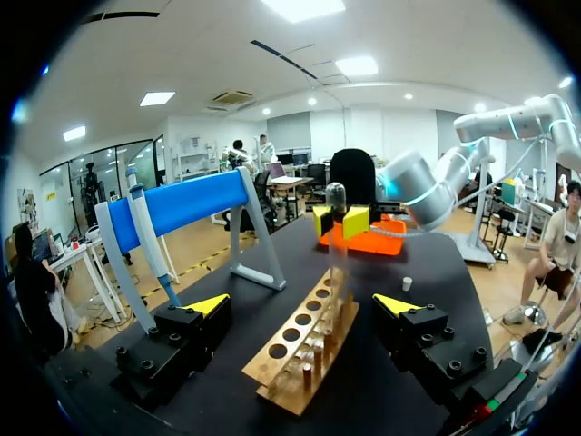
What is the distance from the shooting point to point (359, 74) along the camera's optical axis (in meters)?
2.523

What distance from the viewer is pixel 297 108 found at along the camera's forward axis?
4707 millimetres

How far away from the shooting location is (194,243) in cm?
254.3

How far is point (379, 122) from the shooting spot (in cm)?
414.0

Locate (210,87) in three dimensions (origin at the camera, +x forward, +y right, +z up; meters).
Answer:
(2.544, -1.648, 2.562)

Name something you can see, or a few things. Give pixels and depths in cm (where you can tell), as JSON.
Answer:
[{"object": "rack", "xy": [304, 351], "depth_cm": 25.7}, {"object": "tube", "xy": [337, 241]}]

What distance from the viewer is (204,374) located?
0.689 ft

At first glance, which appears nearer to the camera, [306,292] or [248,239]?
[306,292]

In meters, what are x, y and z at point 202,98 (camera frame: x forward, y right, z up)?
(2.947, -2.015, 2.674)

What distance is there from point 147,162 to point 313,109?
16.758 feet

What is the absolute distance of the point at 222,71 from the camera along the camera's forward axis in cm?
206.1

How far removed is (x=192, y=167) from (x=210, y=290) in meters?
4.651

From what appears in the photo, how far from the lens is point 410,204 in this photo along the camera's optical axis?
353mm

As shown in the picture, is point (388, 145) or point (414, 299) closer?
point (414, 299)

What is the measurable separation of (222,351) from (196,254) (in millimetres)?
2310

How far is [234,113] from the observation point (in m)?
4.211

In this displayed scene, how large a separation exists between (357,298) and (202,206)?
0.349 meters
